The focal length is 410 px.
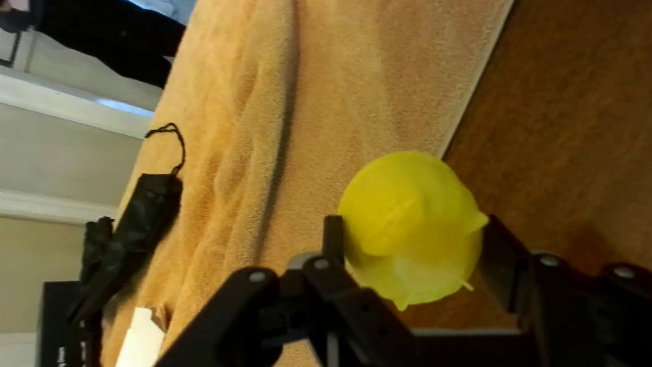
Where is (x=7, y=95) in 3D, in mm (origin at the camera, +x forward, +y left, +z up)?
(1480, 1116, 309)

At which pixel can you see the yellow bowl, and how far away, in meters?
(413, 227), 0.138 meters

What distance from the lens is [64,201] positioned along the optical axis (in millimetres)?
1861

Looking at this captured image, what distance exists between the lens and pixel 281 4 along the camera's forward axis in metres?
0.387

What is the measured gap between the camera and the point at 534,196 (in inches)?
8.98

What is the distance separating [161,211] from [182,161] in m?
0.070

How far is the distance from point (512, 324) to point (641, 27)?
0.547 feet

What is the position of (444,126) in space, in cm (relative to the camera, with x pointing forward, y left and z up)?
(27.7, -8.0, 3.8)

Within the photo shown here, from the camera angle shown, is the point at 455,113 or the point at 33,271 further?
the point at 33,271

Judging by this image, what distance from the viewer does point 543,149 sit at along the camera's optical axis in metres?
0.229

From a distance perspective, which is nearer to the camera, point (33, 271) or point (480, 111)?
point (480, 111)

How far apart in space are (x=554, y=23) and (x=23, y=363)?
2.339 meters

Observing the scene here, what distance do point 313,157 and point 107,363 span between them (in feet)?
1.876

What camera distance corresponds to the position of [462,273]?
143 mm

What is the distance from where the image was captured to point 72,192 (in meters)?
1.832

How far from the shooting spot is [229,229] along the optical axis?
41.3 centimetres

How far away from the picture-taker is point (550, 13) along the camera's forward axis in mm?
240

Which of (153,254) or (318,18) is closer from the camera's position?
(318,18)
